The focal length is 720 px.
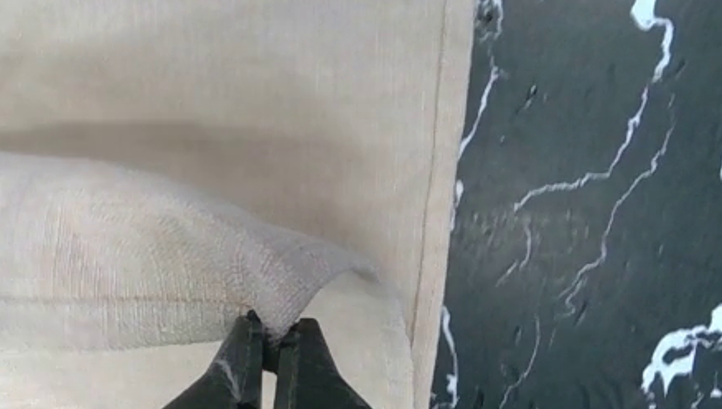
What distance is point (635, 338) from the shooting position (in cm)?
26.2

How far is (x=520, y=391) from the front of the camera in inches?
10.65

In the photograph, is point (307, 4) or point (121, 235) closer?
point (121, 235)

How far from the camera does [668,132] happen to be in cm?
23.8

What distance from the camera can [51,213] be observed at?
0.213 meters

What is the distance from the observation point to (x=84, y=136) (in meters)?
0.244

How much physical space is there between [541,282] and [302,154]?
0.096 metres

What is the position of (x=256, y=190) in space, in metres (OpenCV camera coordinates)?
(-0.037, -0.005, 0.248)

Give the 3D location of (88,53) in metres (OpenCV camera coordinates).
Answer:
(-0.091, -0.050, 0.234)

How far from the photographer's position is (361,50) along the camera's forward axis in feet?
0.761

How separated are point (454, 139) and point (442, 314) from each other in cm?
6.5

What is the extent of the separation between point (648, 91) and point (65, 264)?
189mm

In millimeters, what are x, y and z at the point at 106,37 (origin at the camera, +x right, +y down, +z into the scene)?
(-84, -55, 233)

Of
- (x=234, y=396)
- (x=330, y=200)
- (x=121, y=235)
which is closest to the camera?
(x=234, y=396)

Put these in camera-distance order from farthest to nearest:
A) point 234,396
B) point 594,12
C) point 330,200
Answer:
point 330,200 > point 594,12 > point 234,396

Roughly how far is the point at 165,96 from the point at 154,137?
1.5cm

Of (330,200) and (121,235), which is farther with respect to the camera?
(330,200)

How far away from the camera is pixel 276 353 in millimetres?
124

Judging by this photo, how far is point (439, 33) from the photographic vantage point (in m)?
0.230

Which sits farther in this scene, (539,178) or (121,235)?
(539,178)

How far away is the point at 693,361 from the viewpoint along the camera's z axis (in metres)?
0.264

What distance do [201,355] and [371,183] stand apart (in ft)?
0.286

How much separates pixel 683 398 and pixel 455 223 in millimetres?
111
